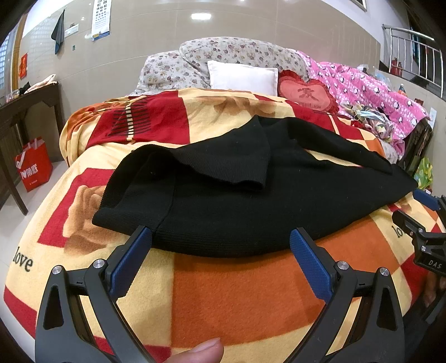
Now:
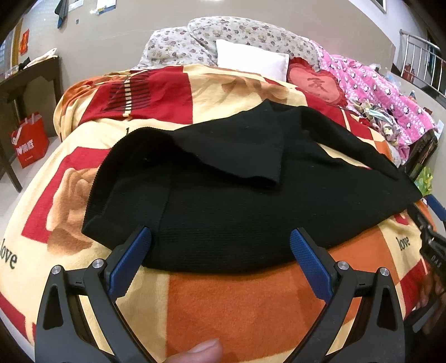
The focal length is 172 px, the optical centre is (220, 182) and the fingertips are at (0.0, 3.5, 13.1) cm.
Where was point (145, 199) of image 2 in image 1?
[152, 207]
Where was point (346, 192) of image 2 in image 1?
[335, 190]
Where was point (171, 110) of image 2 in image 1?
[170, 132]
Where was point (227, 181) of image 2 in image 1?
[221, 188]
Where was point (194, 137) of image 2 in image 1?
[191, 153]
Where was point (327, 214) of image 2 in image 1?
[316, 210]
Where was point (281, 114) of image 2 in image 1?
[268, 128]
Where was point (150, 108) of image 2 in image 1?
[151, 132]
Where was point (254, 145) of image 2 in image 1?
[243, 156]
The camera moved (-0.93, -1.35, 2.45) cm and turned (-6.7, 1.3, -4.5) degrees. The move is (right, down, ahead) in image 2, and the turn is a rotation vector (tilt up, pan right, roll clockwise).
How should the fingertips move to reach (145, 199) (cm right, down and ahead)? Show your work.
Match in image 1: (152, 207)
Lens distortion: small
Corrected for the turn = (152, 207) rotated by (6.7, -1.3, 4.5) degrees = (147, 181)
Disparity in y = 181 - 199 = -18 px
Pixels from centre = 181 - 182 = -1 px
Depth = (focal length * move down - pixels from centre * move ahead) / disparity = (172 * (-1.35) - (-1) * 2.45) / (-18) = (-232.2 - (-2.45)) / (-18) = -229.75 / (-18) = 12.8 cm
Right of the camera ≈ -6.0 cm
Down from the camera ≈ 1.3 cm
Offset = (right, down, depth) - fingertips = (-6.0, 1.3, 12.8) - (0.0, 3.5, 13.1) = (-6.0, -2.2, -0.3) cm
Between the fingers? no
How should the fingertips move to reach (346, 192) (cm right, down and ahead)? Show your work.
Match in image 1: (335, 190)
Lens distortion: too large to triangulate
Depth by eye ≈ 16.7 cm
Right of the camera ≈ 15.2 cm
Down from the camera ≈ 1.2 cm
Offset = (right, down, depth) - fingertips = (15.2, 1.2, 16.7) - (0.0, 3.5, 13.1) = (15.2, -2.3, 3.6) cm
Between the fingers? no
